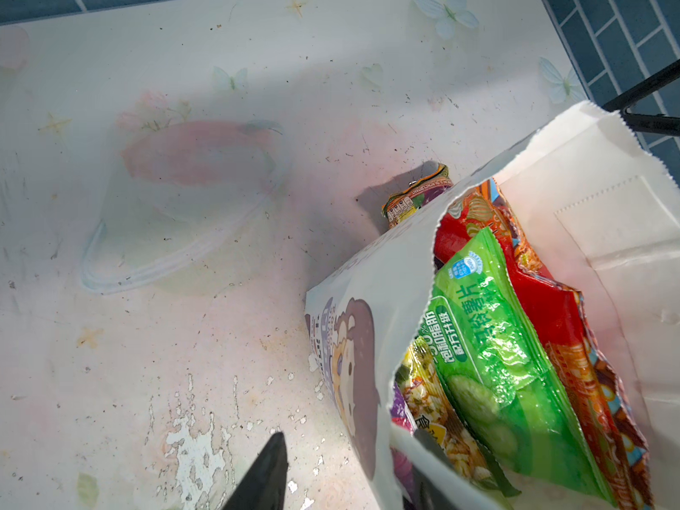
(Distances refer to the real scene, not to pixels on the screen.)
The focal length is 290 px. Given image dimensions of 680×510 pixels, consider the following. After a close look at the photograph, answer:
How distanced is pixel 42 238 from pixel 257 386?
266mm

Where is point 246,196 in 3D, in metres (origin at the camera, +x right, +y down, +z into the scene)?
(-0.115, -0.064, 0.360)

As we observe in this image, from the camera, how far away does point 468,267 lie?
0.180m

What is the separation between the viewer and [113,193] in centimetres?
33.1

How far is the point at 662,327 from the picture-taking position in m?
0.144

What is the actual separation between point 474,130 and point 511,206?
1.063 feet

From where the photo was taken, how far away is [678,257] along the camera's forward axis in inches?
5.25

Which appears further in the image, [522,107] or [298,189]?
[522,107]

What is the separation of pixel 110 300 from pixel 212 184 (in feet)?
0.526

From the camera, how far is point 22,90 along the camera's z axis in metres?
0.336

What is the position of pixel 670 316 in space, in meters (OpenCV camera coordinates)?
(0.171, 0.029, 0.141)

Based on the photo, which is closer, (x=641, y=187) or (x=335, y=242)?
(x=641, y=187)

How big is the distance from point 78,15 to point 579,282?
0.568 meters

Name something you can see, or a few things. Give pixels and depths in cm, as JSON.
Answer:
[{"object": "yellow packet", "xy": [430, 406], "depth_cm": 19.5}]

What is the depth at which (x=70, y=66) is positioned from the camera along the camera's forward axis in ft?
1.155

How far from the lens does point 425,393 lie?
19.6cm

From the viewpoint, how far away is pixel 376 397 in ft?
0.290

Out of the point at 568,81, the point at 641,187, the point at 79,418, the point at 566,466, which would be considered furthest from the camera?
the point at 568,81
